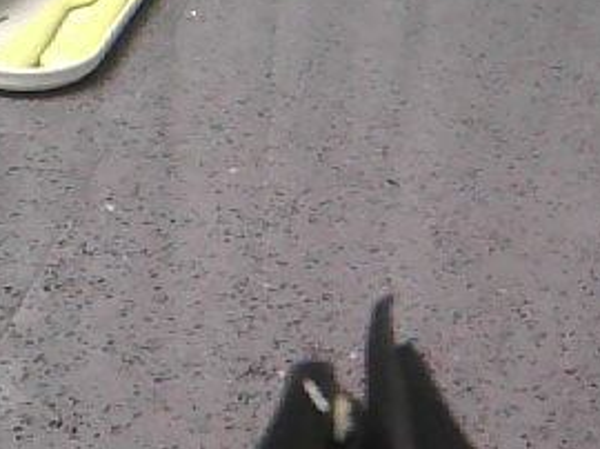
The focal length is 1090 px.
**Tell me if the spot at pixel (x=367, y=285) is nearer to the camera than 200 mm.**
No

**need distance the spot at pixel (x=572, y=285) to the spot at pixel (x=334, y=83)
Measure in mm.**
180 mm

**Could you work out the distance between the spot at pixel (x=367, y=285) and the spot at pixel (x=503, y=356) (mm)?**
57 mm

**I'm wondering how far the spot at pixel (x=96, y=281) is from the spot at pixel (x=430, y=392). Measure in mm.**
297 mm

**In terms of distance from the camera, by what margin does the spot at pixel (x=96, y=281) exceed the spot at pixel (x=430, y=392) (mm)?**
285 mm

**Can you tell if the spot at pixel (x=185, y=376) is more than 150 mm away from the camera?**
Yes

**Is the spot at pixel (x=572, y=285) less than 200 mm out from the lens?**
No

